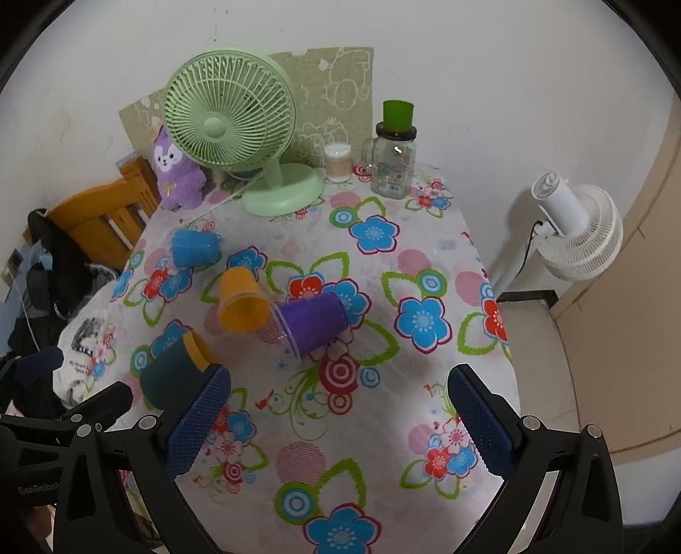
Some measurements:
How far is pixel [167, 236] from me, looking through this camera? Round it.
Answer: 47 cm.
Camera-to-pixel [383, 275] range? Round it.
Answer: 38 cm.
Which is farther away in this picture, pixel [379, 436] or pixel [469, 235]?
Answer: Pixel [469, 235].
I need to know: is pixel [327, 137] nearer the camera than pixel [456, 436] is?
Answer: No.
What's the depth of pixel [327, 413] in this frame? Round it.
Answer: 28 cm.
